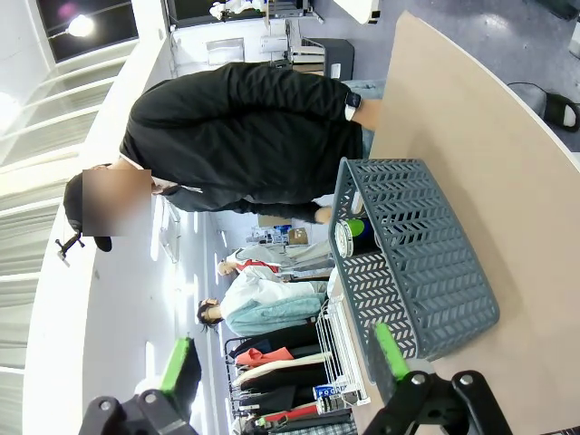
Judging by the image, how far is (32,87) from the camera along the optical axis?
318.7cm

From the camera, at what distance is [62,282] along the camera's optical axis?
6.008ft

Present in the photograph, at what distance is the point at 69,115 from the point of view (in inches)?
121.21

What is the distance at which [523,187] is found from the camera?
29.2 cm

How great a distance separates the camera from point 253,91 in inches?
28.79

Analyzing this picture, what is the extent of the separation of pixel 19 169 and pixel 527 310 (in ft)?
13.110

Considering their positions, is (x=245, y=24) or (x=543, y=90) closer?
(x=543, y=90)

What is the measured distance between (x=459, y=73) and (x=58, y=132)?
3.970m

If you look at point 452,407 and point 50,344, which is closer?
point 452,407

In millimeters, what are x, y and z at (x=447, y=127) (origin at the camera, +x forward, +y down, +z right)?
(433, -143, 231)

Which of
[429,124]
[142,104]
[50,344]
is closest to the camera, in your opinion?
[429,124]

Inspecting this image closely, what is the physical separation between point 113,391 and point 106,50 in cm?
464.3

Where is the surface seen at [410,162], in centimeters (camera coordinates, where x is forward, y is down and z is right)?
(50.2, -9.9, 19.5)

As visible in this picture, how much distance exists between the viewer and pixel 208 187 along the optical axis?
86.5cm

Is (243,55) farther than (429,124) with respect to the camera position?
Yes

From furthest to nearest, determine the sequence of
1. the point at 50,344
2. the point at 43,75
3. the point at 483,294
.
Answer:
the point at 43,75, the point at 50,344, the point at 483,294

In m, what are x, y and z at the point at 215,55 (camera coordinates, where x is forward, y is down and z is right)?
(4.469, -2.565, -1.150)

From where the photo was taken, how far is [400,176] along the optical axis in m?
0.476

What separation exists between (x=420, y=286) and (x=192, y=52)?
5.103 metres

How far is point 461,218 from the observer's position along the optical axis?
0.429 meters

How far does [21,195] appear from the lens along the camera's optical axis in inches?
99.49

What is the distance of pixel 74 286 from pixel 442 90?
2.276m

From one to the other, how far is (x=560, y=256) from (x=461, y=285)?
14.1cm
